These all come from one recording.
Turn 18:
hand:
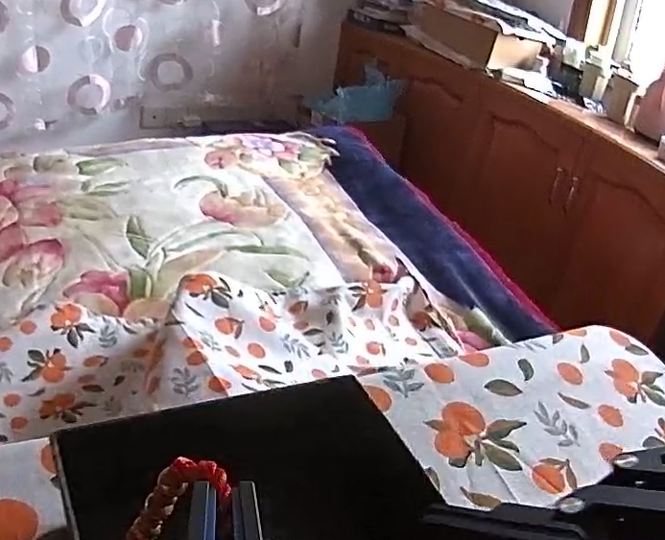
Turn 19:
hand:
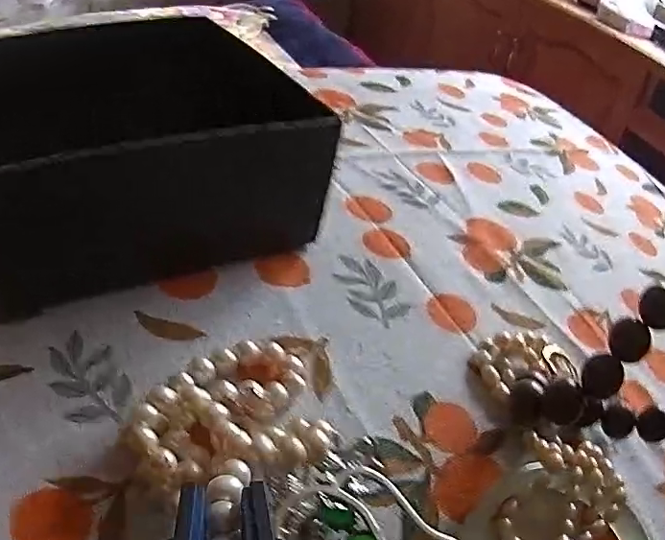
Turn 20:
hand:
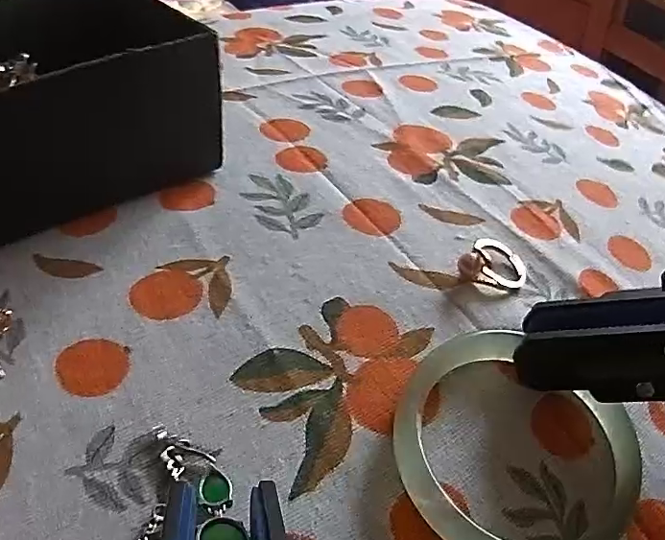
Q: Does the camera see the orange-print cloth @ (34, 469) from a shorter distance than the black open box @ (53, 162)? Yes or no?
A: Yes
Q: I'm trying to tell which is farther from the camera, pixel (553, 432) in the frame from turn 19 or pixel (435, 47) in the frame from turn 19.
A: Pixel (435, 47) in the frame from turn 19
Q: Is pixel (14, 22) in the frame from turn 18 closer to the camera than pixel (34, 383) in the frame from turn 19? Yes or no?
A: No
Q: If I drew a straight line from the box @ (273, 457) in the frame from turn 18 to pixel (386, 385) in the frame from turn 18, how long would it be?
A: 0.11 m
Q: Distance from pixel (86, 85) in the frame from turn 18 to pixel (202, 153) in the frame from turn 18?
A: 0.86 m
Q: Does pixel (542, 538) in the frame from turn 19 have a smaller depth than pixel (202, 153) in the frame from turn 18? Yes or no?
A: Yes
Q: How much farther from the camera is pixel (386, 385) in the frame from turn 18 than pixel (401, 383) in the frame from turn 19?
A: 0.14 m
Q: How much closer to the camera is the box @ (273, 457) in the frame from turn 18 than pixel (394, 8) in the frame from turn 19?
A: 1.51 m
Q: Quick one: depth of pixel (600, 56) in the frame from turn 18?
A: 1.65 m
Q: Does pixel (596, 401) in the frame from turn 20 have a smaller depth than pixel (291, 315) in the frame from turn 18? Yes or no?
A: Yes
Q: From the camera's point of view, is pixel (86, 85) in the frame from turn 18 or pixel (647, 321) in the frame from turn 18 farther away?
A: Pixel (86, 85) in the frame from turn 18
